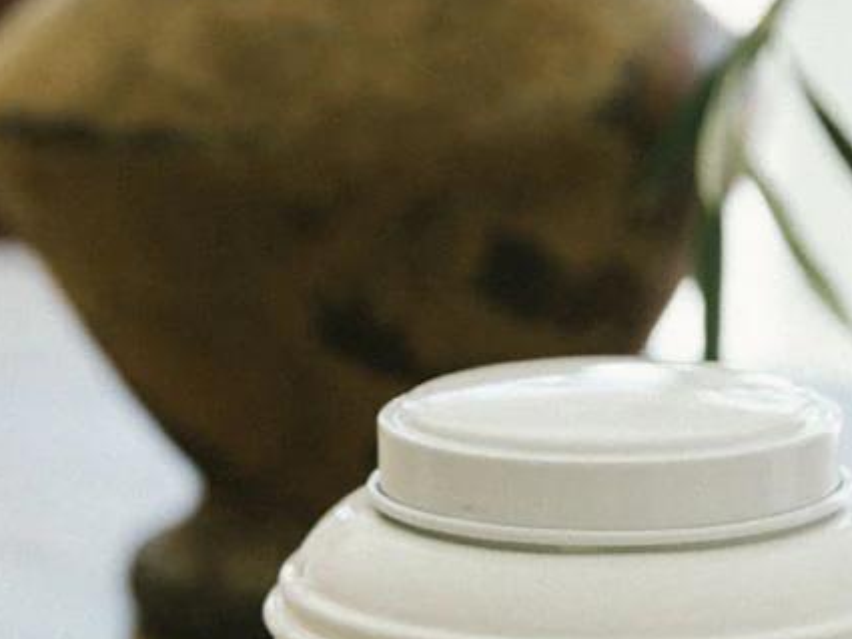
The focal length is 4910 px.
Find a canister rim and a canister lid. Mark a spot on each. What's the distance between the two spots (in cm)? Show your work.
Canister rim: at (610, 609), depth ≈ 76.0 cm
Canister lid: at (606, 453), depth ≈ 76.8 cm
Offset across the image ≈ 2.4 cm
Depth offset = 76.8 − 76.0 = 0.8 cm
Distance = √(offset across the image² + depth offset²) = √(2.4² + 0.8²) = 2.5 cm
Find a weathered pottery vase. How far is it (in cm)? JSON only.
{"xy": [333, 131], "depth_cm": 106.4}
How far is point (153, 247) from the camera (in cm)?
107.9
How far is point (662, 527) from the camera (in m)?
0.770
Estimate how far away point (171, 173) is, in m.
1.068
